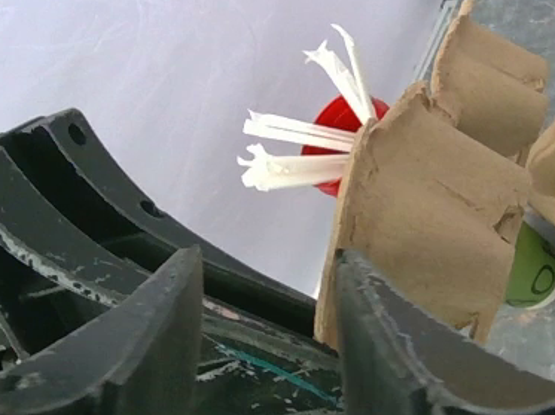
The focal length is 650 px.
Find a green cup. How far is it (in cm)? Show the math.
Position in the image: (537, 275)
Edges: (530, 308), (545, 240)
Apparent span = √((545 - 530)² + (308 - 240)²) = 70 px
True span ≈ 6.0 cm
Distance from the camera = focal length × true span / apparent span = 650 × 6.0 / 70 = 55.7 cm
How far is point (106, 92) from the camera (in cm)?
70.0
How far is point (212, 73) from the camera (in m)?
0.753
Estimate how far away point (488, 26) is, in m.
0.742
